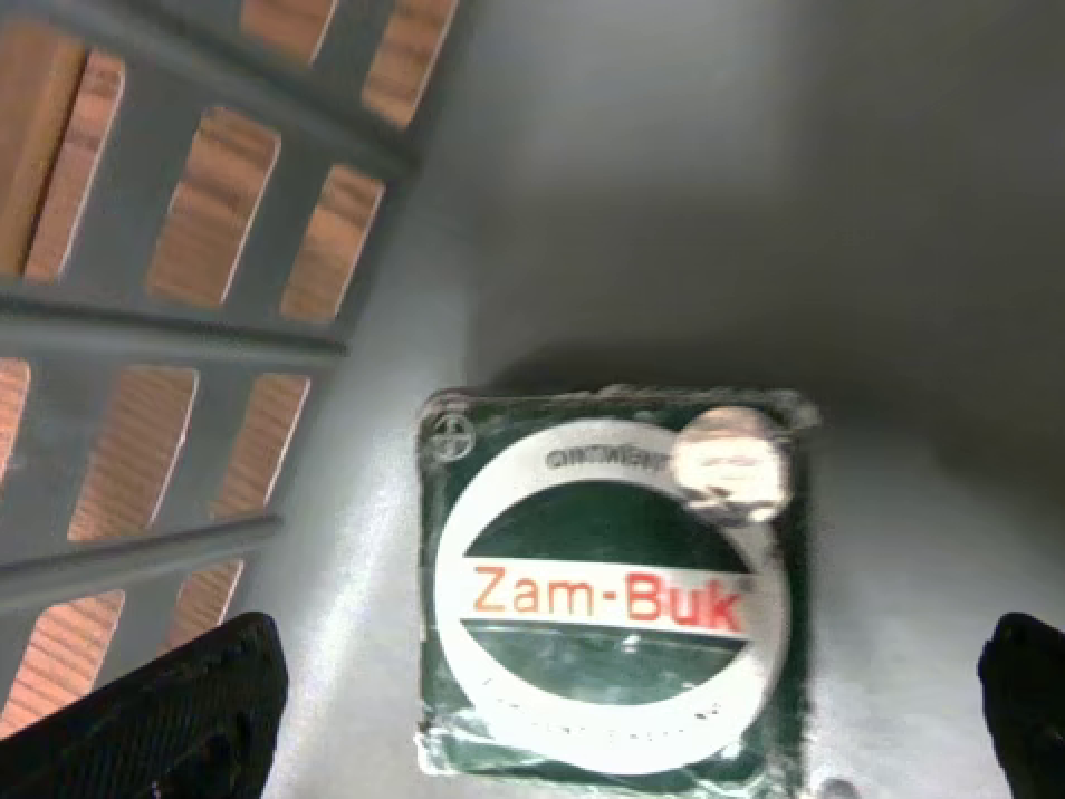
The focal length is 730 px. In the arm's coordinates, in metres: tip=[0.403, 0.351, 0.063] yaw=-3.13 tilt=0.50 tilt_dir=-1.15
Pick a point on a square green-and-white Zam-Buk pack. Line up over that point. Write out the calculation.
Square green-and-white Zam-Buk pack: pixel (617, 590)
Spot straight below the gripper: (633, 635)
Error right in the image: about -0.003 m
Error up in the image: about 0.006 m
Image right, in the arm's axes = (cos(yaw), sin(yaw)) = (cos(-3.13), sin(-3.13)) = (-1.000, -0.012)
Image up, in the arm's axes = (-sin(yaw), cos(yaw)) = (0.012, -1.000)
Move = error right * image right + error up * image up = -0.003 * (-1.000, -0.012) + 0.006 * (0.012, -1.000) = (0.003, -0.006) m
New position = tip + move = (0.403, 0.351) + (0.003, -0.006) = (0.406, 0.345) m
Length of the move = sqrt(0.003^2 + (-0.006)^2) = 0.007 m
Already lined up (within 0.02 m)? 0.007 < 0.02, so yes
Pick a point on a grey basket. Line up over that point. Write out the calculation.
Grey basket: pixel (177, 335)
Spot straight below the gripper: (633, 635)
Error right in the image: about -0.060 m
Error up in the image: about 0.043 m
Image right, in the arm's axes = (cos(yaw), sin(yaw)) = (cos(-3.13), sin(-3.13)) = (-1.000, -0.012)
Image up, in the arm's axes = (-sin(yaw), cos(yaw)) = (0.012, -1.000)
Move = error right * image right + error up * image up = -0.060 * (-1.000, -0.012) + 0.043 * (0.012, -1.000) = (0.061, -0.042) m
New position = tip + move = (0.403, 0.351) + (0.061, -0.042) = (0.464, 0.309) m
Length of the move = sqrt(0.061^2 + (-0.042)^2) = 0.074 m
Already lined up (within 0.02 m)? 0.074 >= 0.02, so no
